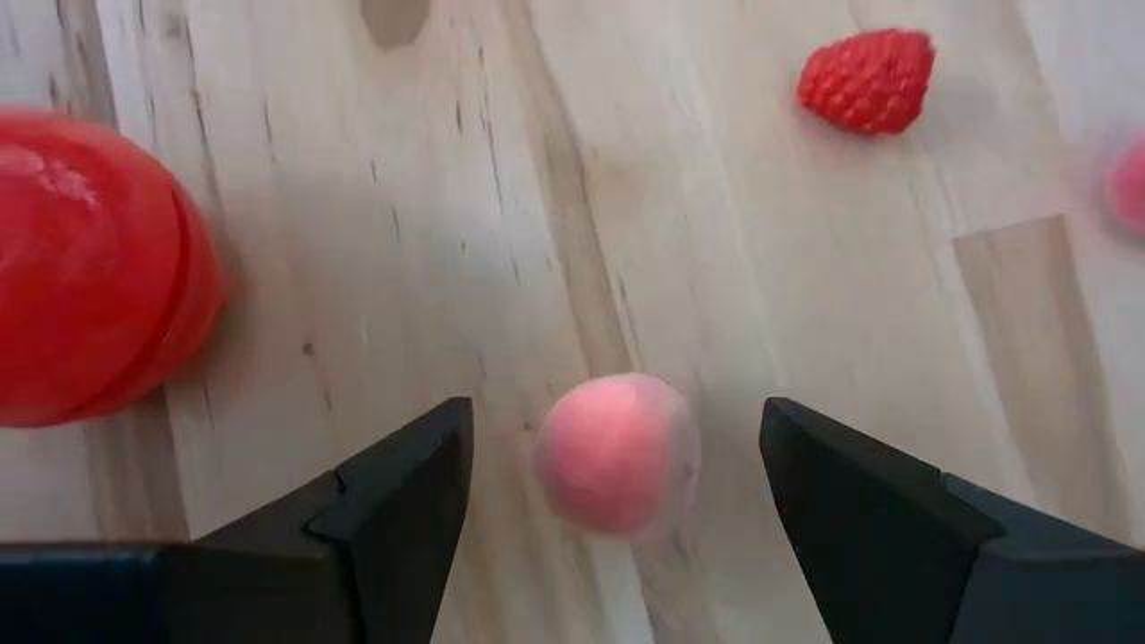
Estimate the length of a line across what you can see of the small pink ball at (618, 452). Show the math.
True size ≈ 3.1 cm
Edge pixels: (618, 374), (618, 539)
Size in pixels = 539 - 374 = 165 px
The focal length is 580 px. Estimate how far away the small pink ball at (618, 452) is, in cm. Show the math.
Distance = focal length · true size / size in pixels = 580 · 3.1 / 165 = 10.9 cm
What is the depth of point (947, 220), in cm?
13.9
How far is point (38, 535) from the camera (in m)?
0.115
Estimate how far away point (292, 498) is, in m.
0.067
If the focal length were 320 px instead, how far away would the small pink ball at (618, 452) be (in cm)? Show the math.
Distance = focal length · true size / size in pixels = 320 · 3.1 / 165 = 6.0 cm
